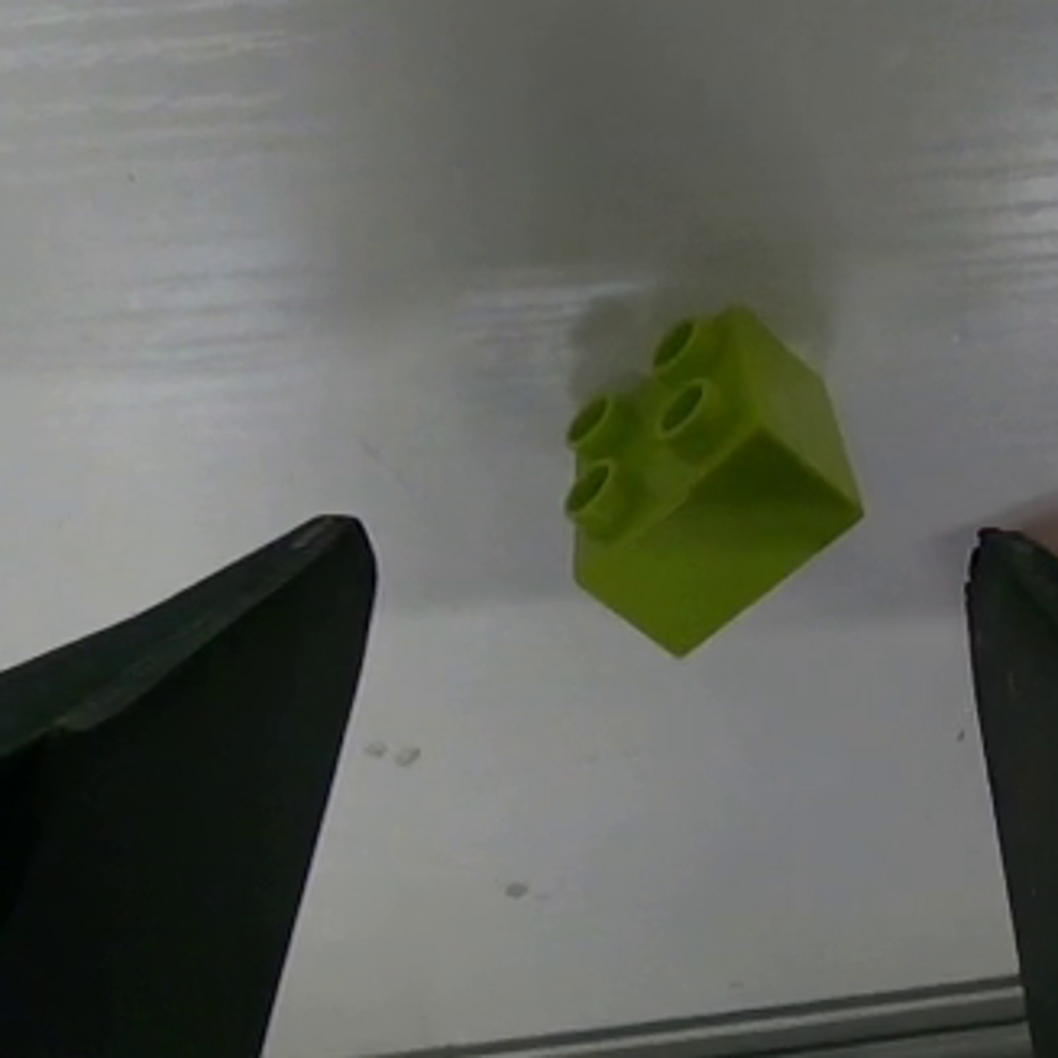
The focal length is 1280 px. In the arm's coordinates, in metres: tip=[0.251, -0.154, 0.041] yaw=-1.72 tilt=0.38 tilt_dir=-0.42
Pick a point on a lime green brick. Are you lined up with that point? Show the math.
Lime green brick: pixel (716, 480)
Where the gripper would land: (651, 535)
Gap right in the image ≈ 0.008 m
Gap up in the image ≈ 0.008 m
Image right, in the arm's axes = (cos(yaw), sin(yaw)) = (cos(-1.72), sin(-1.72)) = (-0.149, -0.989)
Image up, in the arm's axes = (-sin(yaw), cos(yaw)) = (0.989, -0.149)
Move = gap right × image right + gap up × image up = 0.008 × (-0.149, -0.989) + 0.008 × (0.989, -0.149) = (0.007, -0.009) m
New position = tip + move = (0.251, -0.154) + (0.007, -0.009) = (0.258, -0.163) m
Distance to move = √(0.007² + (-0.009)²) = 0.011 m
Lined up (within 0.02 m)? 0.011 < 0.02, so yes
